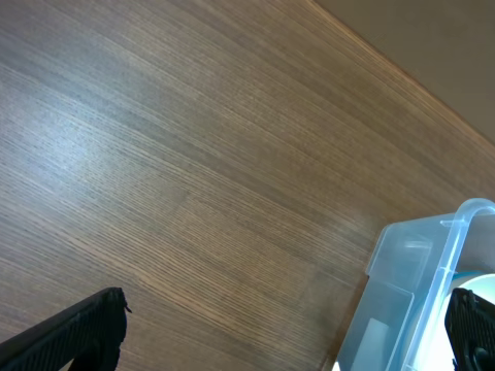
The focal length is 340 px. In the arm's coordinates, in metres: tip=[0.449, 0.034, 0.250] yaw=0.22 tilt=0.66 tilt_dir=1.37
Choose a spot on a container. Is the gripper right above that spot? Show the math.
Container: at (474, 240)
Where the gripper would land: (208, 252)
Offset right in the image ≈ 0.254 m
Offset up in the image ≈ 0.015 m
Image right, in the arm's axes = (cos(yaw), sin(yaw)) = (cos(0.22), sin(0.22)) = (0.976, 0.218)
Image up, in the arm's axes = (-sin(yaw), cos(yaw)) = (-0.218, 0.976)
Move = offset right × image right + offset up × image up = 0.254 × (0.976, 0.218) + 0.015 × (-0.218, 0.976) = (0.245, 0.070) m
New position = tip + move = (0.449, 0.034) + (0.245, 0.070) = (0.694, 0.104) m
Distance to move = √(0.245² + 0.070²) = 0.255 m
Lined up (within 0.02 m)? 0.255 ≥ 0.02, so no
